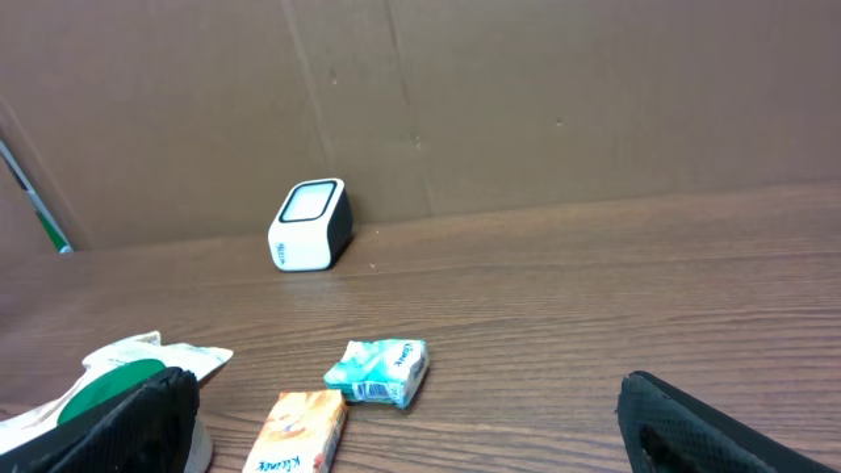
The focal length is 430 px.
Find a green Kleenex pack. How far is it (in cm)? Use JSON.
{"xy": [377, 373], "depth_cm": 32.6}
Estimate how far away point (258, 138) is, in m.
0.682
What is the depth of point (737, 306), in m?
0.358
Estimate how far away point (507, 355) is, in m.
0.362
